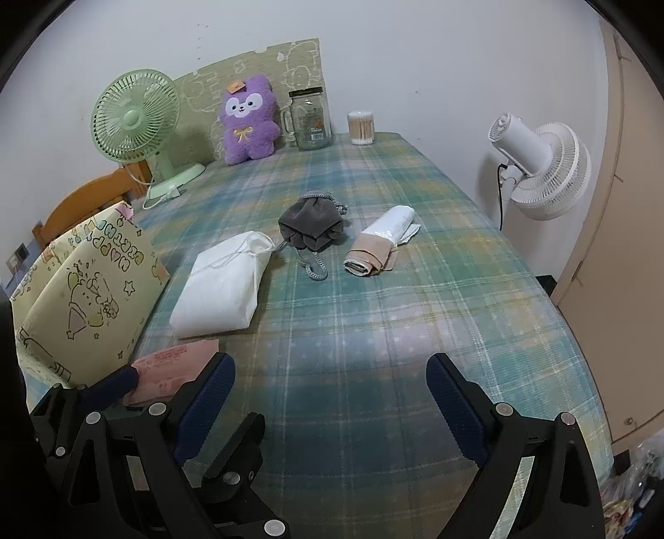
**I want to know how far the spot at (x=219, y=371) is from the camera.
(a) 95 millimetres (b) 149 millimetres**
(a)

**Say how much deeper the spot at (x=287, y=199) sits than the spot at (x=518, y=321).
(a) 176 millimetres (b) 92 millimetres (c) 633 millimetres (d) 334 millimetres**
(a)

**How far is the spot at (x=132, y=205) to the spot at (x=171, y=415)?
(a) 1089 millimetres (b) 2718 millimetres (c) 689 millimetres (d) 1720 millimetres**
(c)

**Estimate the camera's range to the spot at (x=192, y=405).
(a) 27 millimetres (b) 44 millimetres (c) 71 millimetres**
(c)

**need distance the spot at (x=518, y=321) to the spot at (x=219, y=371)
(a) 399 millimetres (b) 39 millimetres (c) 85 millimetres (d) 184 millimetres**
(d)

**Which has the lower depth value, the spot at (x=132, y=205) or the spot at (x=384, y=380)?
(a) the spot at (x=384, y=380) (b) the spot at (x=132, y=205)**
(a)

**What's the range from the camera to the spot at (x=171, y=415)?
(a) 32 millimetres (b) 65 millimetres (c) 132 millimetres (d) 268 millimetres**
(b)

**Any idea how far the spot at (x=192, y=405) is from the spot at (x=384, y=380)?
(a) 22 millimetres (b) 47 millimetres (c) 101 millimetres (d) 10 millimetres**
(c)

